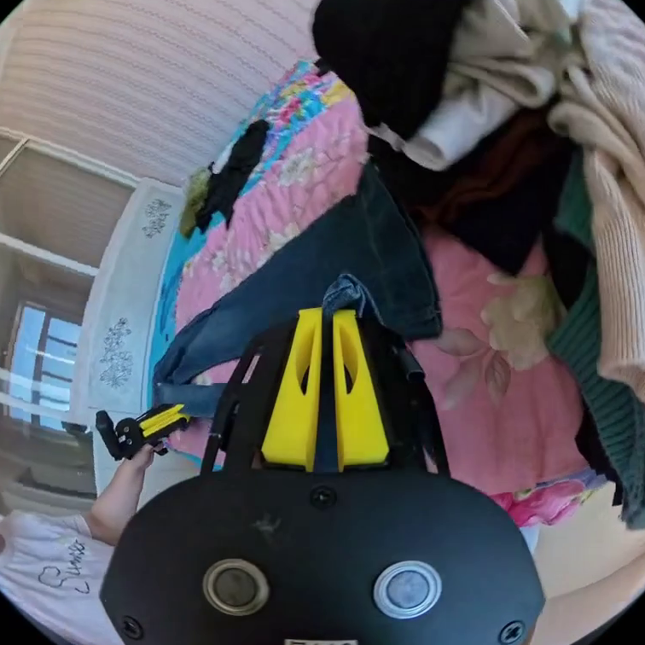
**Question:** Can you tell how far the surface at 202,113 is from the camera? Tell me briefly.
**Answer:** From where the picture was taken, the surface at 202,113 is about 118.2cm away.

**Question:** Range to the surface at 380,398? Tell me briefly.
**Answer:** Seen from the camera, the surface at 380,398 lies at a depth of 7.4cm.

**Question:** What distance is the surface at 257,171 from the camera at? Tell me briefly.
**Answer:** The depth of the surface at 257,171 is 74.1cm.

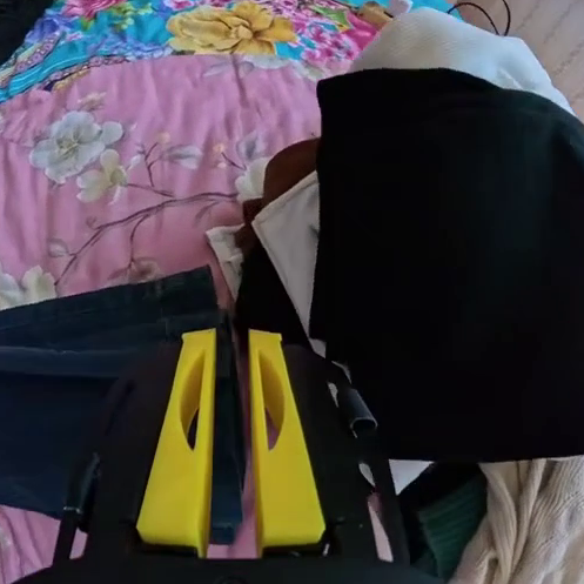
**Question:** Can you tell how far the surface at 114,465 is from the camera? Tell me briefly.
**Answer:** From where the picture was taken, the surface at 114,465 is about 6.1cm away.

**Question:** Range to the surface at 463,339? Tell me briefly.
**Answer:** Seen from the camera, the surface at 463,339 lies at a depth of 14.5cm.

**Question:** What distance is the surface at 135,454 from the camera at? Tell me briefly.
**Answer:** The depth of the surface at 135,454 is 6.5cm.

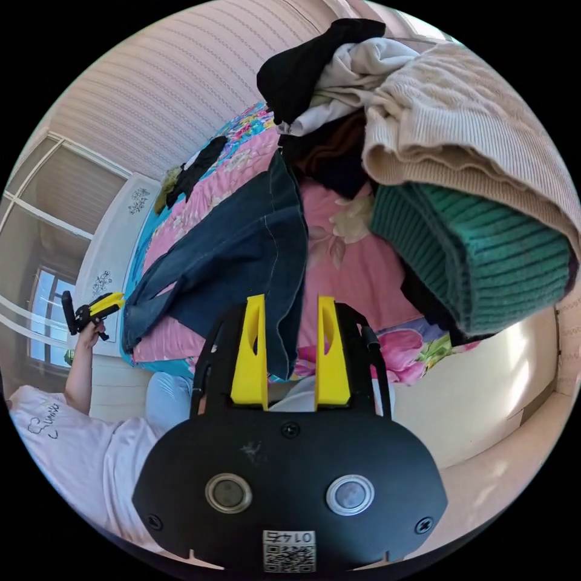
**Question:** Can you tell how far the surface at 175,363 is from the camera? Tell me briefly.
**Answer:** From where the picture was taken, the surface at 175,363 is about 45.6cm away.

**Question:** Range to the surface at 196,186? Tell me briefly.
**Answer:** Seen from the camera, the surface at 196,186 lies at a depth of 66.1cm.

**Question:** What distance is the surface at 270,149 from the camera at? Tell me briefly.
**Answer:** The depth of the surface at 270,149 is 42.2cm.

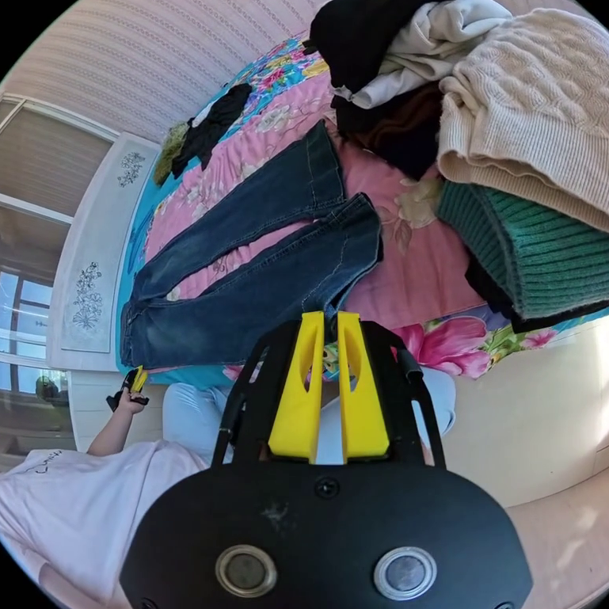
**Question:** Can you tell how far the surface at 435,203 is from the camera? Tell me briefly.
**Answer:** From where the picture was taken, the surface at 435,203 is about 26.2cm away.

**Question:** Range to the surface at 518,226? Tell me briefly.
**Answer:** Seen from the camera, the surface at 518,226 lies at a depth of 11.3cm.

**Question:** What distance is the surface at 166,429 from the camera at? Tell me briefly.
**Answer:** The depth of the surface at 166,429 is 51.9cm.

